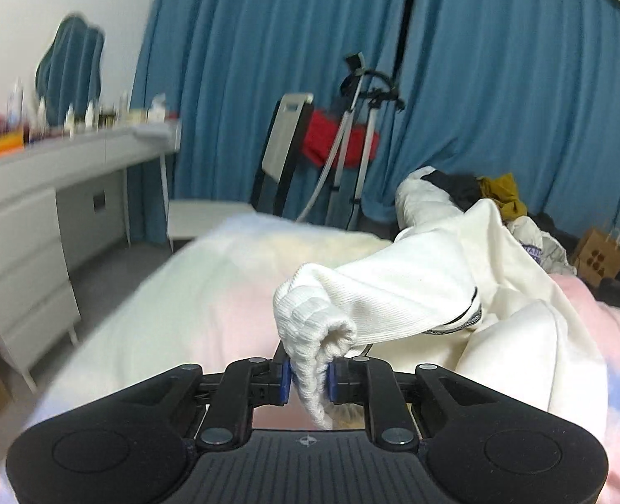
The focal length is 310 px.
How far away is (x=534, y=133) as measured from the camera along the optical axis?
1277mm

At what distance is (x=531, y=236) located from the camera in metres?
1.02

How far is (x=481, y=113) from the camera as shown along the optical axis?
1.31 m

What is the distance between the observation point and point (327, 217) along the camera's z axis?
5.203 ft

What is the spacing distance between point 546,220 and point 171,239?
1.72 metres

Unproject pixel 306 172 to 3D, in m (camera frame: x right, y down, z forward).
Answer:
(-0.019, -0.406, 1.550)

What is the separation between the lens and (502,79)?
1207 mm

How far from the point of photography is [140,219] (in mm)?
1758

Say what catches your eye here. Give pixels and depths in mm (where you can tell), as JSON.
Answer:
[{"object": "white sweatshirt", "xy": [421, 282]}, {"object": "grey dresser", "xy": [49, 199], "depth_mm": 730}, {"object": "chair", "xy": [285, 150], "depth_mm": 1207}, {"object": "cardboard box", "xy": [599, 253]}]

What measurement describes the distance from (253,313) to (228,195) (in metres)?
1.39

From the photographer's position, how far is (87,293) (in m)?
1.30

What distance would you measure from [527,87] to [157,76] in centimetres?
201.8

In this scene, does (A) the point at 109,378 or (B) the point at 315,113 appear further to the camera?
(B) the point at 315,113

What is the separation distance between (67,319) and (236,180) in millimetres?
1117

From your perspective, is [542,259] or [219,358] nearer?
[219,358]

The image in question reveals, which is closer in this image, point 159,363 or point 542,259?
point 159,363

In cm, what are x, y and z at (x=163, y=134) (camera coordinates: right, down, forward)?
(-69.9, -57.5, 130.5)

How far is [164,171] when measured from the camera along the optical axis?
1514mm
